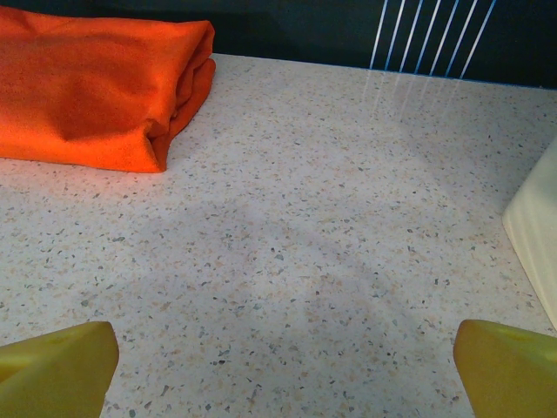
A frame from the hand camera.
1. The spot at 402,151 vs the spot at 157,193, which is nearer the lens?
spot at 157,193
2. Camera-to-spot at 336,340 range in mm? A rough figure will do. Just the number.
175
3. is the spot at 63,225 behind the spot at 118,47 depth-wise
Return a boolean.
False
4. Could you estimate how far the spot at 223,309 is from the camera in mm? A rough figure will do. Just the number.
184
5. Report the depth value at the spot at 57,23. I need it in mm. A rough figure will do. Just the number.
340
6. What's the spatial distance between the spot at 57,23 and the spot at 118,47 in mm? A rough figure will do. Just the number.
95
